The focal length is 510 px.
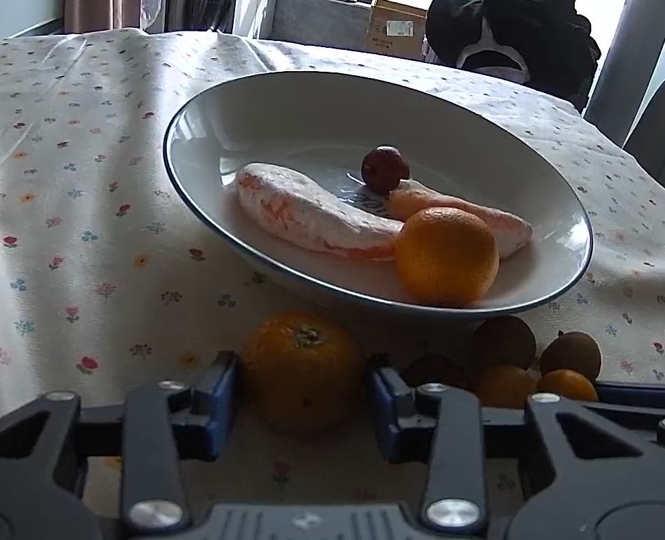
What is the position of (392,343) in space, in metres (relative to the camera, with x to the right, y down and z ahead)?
(0.023, 0.028, 0.193)

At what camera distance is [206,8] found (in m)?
1.629

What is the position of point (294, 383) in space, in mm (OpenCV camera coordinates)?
(-11, 32, 141)

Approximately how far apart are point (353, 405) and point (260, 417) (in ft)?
0.101

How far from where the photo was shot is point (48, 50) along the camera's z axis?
0.366m

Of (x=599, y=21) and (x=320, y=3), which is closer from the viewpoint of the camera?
(x=599, y=21)

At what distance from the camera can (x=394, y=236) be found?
0.206m

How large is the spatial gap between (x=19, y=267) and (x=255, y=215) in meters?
0.104

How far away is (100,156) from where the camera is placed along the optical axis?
249 millimetres

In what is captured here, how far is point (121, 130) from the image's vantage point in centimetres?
27.2

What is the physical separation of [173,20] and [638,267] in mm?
1598

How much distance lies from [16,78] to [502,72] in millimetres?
1070

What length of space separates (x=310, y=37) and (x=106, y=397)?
9.088 feet

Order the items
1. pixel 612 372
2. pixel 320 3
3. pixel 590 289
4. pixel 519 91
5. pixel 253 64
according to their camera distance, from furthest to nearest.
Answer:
pixel 320 3
pixel 519 91
pixel 253 64
pixel 590 289
pixel 612 372

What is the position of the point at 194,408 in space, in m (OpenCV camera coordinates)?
(-0.029, 0.030, 0.103)

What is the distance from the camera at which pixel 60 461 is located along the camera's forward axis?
71 millimetres

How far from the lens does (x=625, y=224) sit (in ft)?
1.023

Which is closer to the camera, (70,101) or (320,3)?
(70,101)

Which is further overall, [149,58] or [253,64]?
[253,64]

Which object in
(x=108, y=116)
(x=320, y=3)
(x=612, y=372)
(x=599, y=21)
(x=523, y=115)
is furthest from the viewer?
(x=320, y=3)

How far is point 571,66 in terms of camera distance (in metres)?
1.043

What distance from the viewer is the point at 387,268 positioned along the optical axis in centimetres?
20.8

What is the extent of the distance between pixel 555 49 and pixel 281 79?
1.016 metres
